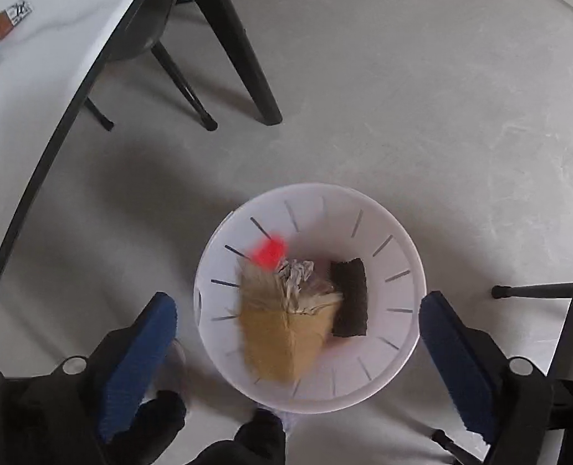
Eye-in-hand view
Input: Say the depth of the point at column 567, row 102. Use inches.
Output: Maybe 34.3 inches.
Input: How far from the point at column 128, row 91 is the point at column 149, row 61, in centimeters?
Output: Roughly 15.1 centimeters.
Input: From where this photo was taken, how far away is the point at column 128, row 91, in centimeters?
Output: Estimated at 112.6 centimeters.
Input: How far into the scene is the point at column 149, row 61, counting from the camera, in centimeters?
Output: Maybe 114.6 centimeters.
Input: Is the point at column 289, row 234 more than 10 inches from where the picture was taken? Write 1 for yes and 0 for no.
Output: 1
